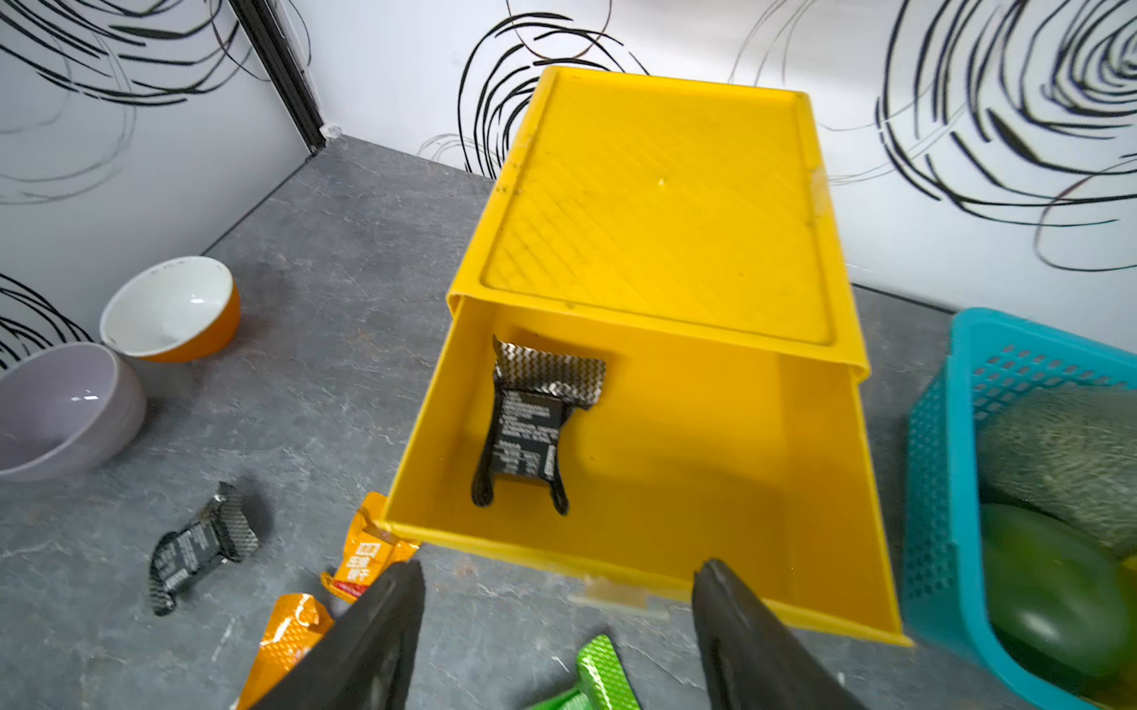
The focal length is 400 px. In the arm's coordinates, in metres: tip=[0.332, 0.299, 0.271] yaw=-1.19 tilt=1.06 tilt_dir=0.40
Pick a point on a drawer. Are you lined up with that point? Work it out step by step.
Drawer: at (658, 203)
Where the gripper would land if lowered straight down: (572, 623)
Offset right in the picture ≈ 0.053 m
Offset up in the picture ≈ 0.175 m
Picture right, in the arm's axes = (cos(yaw), sin(yaw)) = (cos(-1.19), sin(-1.19)) = (0.372, -0.928)
Picture up, in the arm's axes = (-sin(yaw), cos(yaw)) = (0.928, 0.372)
Move = offset right × picture right + offset up × picture up = 0.053 × (0.372, -0.928) + 0.175 × (0.928, 0.372) = (0.182, 0.016) m
Goal = tip + move = (0.332, 0.299) + (0.182, 0.016) = (0.514, 0.315) m
Distance to move = √(0.182² + 0.016²) = 0.183 m
Lined up (within 0.02 m)? 0.183 ≥ 0.02, so no
